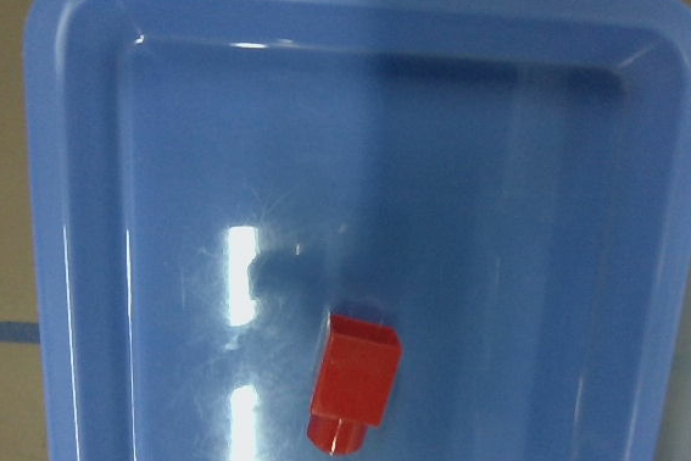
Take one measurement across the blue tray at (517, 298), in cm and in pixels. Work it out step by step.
True size ≈ 26.1 cm
Edges: (38, 284), (685, 284)
Size in pixels = 685 − 38 = 647 px
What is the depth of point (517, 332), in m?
0.26
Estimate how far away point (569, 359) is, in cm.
26.6
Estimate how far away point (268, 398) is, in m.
0.26
